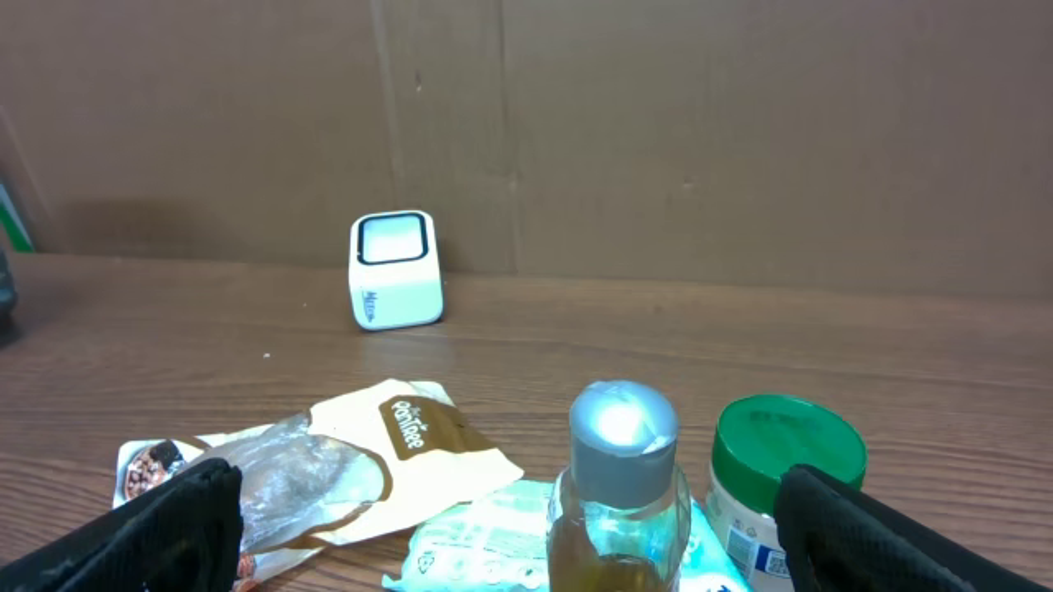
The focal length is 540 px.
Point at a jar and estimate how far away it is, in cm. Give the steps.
Pixel: (780, 433)
Edge pixels: (725, 549), (819, 406)
Size in the image = √((819 − 725)² + (549 − 406)²) = 171 px
Physical size ≈ 8.6 cm
Distance from the camera = focal length × physical size / size in the image = 540 × 8.6 / 171 = 27.2 cm
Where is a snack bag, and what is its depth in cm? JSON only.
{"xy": [371, 461], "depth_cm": 33.4}
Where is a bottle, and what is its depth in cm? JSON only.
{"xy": [619, 507], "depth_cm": 14.8}
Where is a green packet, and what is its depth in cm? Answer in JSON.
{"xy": [477, 548], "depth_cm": 27.5}
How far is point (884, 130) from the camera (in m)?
0.49
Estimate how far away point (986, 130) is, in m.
0.48
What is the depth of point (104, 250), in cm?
82.0
